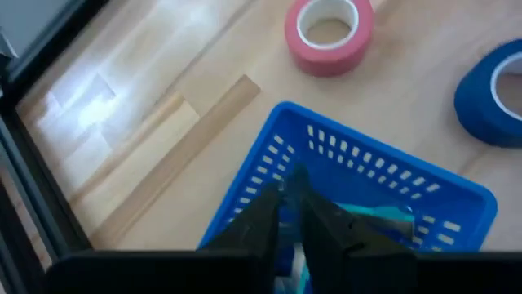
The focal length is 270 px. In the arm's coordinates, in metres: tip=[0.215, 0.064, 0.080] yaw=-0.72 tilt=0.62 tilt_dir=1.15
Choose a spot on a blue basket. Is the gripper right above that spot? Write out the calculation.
Blue basket: pixel (368, 176)
Going straight down, the gripper lands at: (305, 205)
Error right in the picture ≈ 0.049 m
Error up in the picture ≈ 0.019 m
Picture right, in the arm's axes = (cos(yaw), sin(yaw)) = (cos(-0.72), sin(-0.72)) = (0.752, -0.659)
Picture up, in the arm's axes = (-sin(yaw), cos(yaw)) = (0.659, 0.752)
Move = error right * picture right + error up * picture up = 0.049 * (0.752, -0.659) + 0.019 * (0.659, 0.752) = (0.049, -0.018) m
Target = tip + move = (0.215, 0.064) + (0.049, -0.018) = (0.264, 0.046) m
Length of the move = sqrt(0.049^2 + (-0.018)^2) = 0.052 m
Lined up (within 0.02 m)? 0.052 >= 0.02, so no
